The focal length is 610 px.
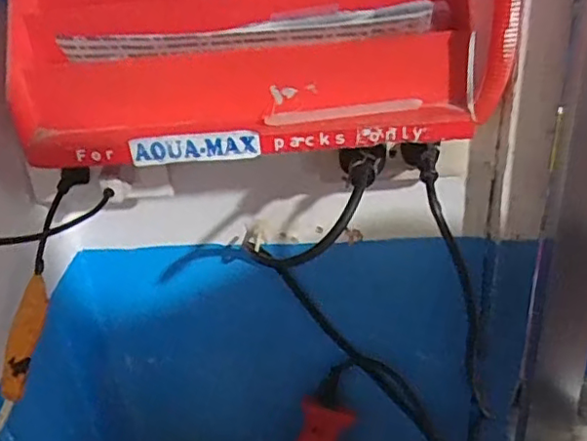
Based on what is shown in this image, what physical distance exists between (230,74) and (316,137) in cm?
7.3

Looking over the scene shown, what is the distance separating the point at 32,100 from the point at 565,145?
0.442 metres

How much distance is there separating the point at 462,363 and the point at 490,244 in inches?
6.56

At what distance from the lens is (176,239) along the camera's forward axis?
629 millimetres

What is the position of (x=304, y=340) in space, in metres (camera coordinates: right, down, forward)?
(0.012, 0.132, 0.684)

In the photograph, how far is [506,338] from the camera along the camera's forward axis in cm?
67.7

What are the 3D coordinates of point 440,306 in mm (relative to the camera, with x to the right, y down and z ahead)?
(156, 92, 661)

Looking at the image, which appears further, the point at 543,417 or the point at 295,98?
the point at 543,417

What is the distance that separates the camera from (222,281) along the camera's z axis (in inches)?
25.54

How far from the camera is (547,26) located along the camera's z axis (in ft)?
1.828

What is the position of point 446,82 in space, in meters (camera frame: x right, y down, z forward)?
(0.100, -0.091, 0.404)

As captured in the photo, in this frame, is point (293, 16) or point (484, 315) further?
point (484, 315)

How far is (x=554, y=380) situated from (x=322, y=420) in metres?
0.262

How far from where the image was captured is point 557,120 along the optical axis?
0.525 meters

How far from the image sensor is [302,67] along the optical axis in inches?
15.58

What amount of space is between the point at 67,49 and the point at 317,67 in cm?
16.5

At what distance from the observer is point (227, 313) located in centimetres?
67.5

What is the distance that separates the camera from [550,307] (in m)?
0.653

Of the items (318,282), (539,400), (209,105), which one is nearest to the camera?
(209,105)

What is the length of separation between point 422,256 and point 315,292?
117 millimetres

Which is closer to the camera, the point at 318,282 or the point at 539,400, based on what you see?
the point at 318,282

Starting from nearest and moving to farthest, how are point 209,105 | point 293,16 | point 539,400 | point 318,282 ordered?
point 293,16 < point 209,105 < point 318,282 < point 539,400

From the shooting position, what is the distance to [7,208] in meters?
0.490
